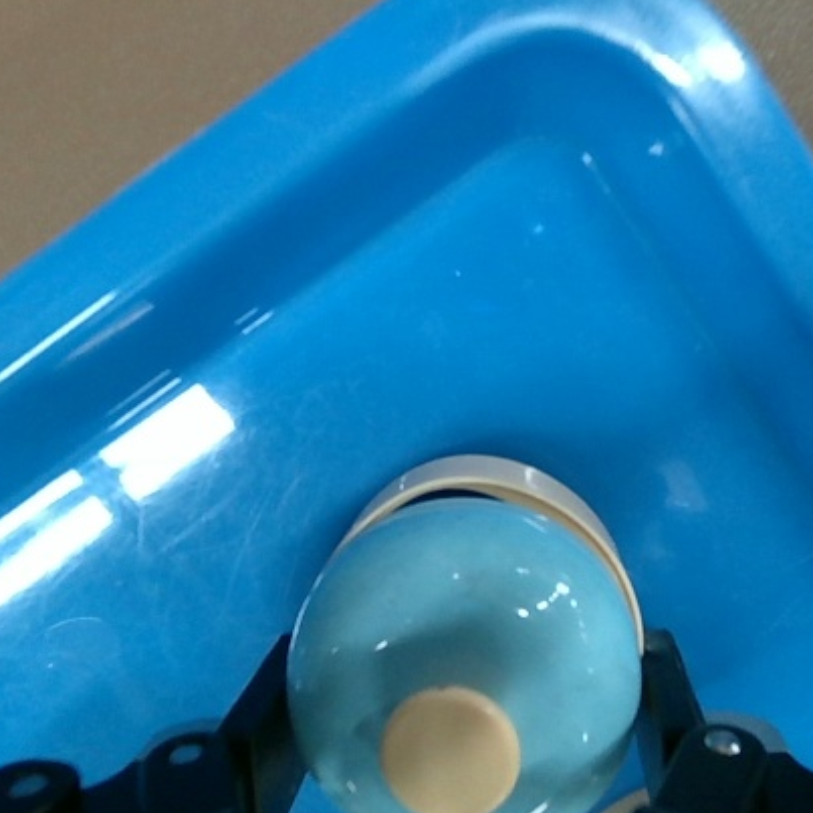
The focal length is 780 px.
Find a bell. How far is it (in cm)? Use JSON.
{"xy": [465, 690], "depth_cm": 10.9}
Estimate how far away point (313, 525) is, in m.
0.158
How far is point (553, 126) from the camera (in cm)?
14.1
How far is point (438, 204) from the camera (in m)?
0.148
